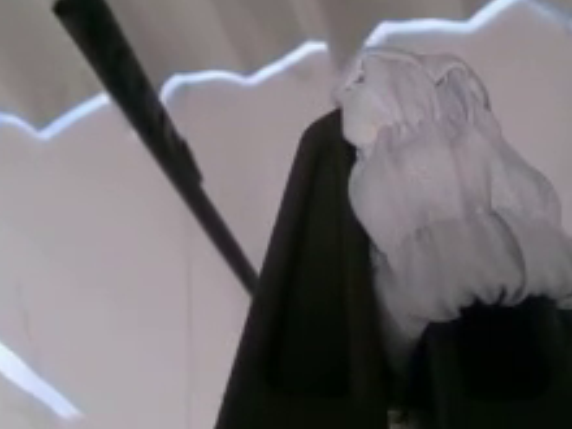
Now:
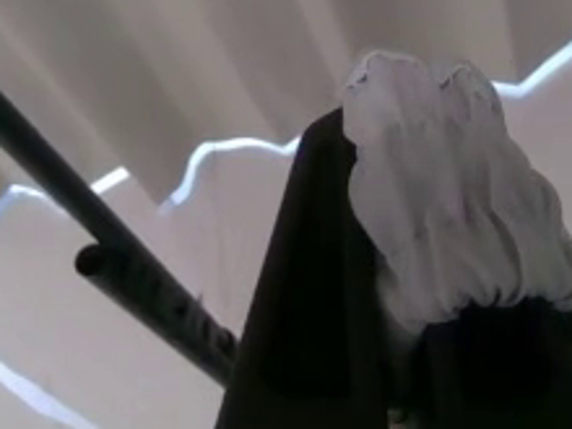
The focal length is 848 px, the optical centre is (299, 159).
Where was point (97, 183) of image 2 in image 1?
[77, 109]
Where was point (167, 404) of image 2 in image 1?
[130, 297]
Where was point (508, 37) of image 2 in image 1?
out of view
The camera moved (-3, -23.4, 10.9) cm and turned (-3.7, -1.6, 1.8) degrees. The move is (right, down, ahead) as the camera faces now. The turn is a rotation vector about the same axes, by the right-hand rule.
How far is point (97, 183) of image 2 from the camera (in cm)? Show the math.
In image 1: (77, 109)
Lens distortion: small
Without the rotation = (77, 109) rotated by (3.7, 1.6, -1.8) degrees = (99, 61)
Shift in y = 61 - 183 = -122 px
Pixels from centre = 61 - 159 = -98 px
Depth = (focal length * move down - pixels from centre * move ahead) / shift = (848 * (-23.4) - (-98) * 10.9) / (-122) = (-19843.2 - (-1068.2)) / (-122) = -18775 / (-122) = 153.9 cm
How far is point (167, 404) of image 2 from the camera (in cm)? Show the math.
In image 1: (130, 297)
Lens distortion: small
Without the rotation = (130, 297) rotated by (3.7, 1.6, -1.8) degrees = (159, 246)
Shift in y = 246 - 404 = -158 px
Pixels from centre = 246 - 159 = 87 px
Depth = (focal length * move down - pixels from centre * move ahead) / shift = (848 * (-23.4) - 87 * 10.9) / (-158) = (-19843.2 - 948.3) / (-158) = -20791.5 / (-158) = 131.6 cm
